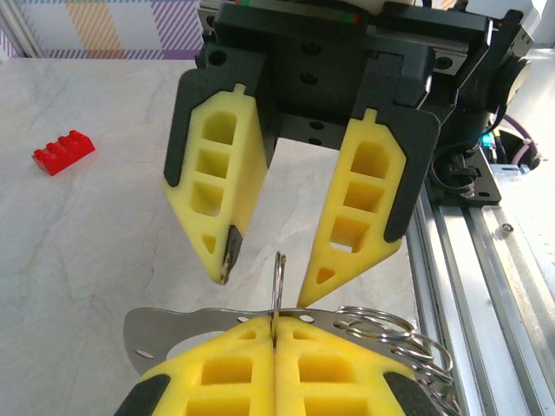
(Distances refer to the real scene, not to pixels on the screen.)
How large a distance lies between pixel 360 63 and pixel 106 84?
1.918 feet

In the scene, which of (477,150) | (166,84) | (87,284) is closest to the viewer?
(87,284)

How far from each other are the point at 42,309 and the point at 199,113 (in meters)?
0.283

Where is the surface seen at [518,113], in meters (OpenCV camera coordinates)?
(0.339, -0.132, 0.465)

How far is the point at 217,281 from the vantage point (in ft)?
0.370

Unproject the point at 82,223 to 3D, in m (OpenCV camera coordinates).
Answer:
(-0.203, 0.015, 0.361)

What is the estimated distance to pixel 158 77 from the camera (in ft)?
1.906

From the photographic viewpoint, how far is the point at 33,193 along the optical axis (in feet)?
1.300

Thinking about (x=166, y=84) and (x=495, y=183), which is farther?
(x=166, y=84)

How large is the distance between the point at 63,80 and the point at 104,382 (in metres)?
0.553

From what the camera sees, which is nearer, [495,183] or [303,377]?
[303,377]

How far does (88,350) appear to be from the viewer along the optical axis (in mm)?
268

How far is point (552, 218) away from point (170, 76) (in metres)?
0.569

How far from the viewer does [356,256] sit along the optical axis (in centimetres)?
10.3

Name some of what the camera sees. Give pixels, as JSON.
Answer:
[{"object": "thin grey steel wire keyring", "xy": [278, 276]}]

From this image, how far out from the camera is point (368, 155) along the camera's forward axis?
0.345ft

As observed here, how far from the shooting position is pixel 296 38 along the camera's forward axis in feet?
0.344

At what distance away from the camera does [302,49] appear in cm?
10.9
